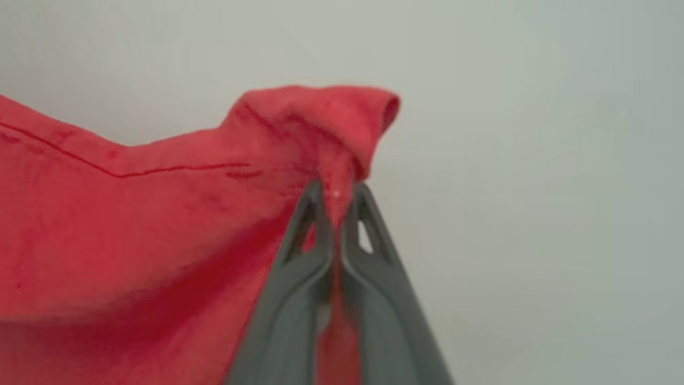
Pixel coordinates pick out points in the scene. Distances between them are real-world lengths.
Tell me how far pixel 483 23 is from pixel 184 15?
0.638 ft

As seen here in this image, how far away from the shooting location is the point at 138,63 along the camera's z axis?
0.887 ft

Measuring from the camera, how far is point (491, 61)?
30.6 cm

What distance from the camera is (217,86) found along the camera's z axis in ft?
0.88

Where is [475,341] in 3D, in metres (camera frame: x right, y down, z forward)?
(0.089, 0.099, 0.316)

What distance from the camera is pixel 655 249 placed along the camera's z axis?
29.9 cm

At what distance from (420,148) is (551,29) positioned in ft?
0.42

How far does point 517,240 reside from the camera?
11.07 inches

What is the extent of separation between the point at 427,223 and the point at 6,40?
29.1 cm

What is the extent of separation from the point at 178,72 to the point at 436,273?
200mm

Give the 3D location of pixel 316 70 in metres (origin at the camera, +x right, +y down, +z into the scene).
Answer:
(-0.016, -0.075, 0.278)

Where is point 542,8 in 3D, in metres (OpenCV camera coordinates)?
(0.134, -0.124, 0.303)

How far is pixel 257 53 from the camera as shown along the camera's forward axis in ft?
0.89

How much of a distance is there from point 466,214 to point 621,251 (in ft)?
0.35

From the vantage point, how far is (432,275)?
293 millimetres

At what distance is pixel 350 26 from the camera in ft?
1.01

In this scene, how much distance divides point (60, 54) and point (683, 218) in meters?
0.41

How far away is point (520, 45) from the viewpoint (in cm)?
30.5
